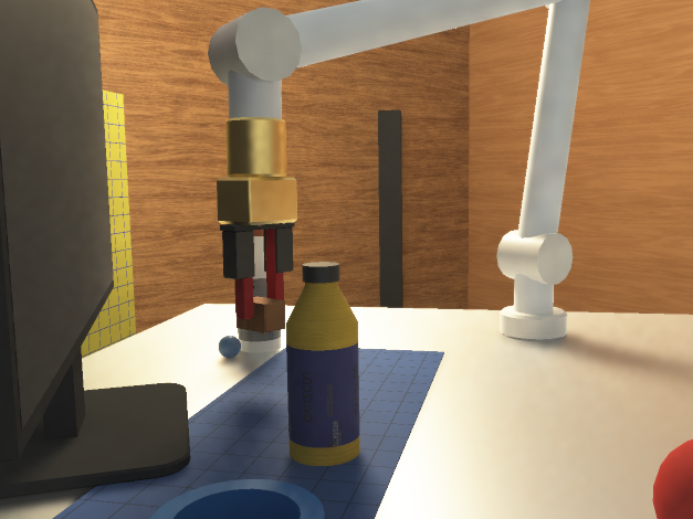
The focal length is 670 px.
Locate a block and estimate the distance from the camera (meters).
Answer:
[264,316], 0.706 meters

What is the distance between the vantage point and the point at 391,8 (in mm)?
750

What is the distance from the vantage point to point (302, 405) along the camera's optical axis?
20.75 inches

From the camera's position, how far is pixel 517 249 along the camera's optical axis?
922 millimetres

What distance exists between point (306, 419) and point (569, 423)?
0.252 m

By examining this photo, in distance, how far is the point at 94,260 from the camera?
66.6 centimetres

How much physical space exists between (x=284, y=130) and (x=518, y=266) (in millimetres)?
403

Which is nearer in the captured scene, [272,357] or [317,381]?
[317,381]

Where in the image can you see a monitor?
[50, 253]

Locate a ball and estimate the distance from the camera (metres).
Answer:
(229, 346), 0.849 metres

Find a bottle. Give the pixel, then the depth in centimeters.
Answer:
(323, 371), 51.9 centimeters

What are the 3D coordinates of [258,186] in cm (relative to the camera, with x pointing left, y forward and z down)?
(8.9, 68.1, -7.4)

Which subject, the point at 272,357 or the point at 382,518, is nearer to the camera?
the point at 382,518

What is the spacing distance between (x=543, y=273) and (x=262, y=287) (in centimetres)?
37.7

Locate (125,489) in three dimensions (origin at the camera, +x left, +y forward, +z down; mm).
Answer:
(161, 499, 169)

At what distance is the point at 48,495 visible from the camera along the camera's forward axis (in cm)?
49.9

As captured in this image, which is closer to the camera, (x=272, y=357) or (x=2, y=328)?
(x=2, y=328)

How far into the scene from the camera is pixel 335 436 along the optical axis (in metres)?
0.527

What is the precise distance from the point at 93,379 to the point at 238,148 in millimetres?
325

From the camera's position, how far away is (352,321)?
0.530 m

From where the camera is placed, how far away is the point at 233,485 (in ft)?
1.466
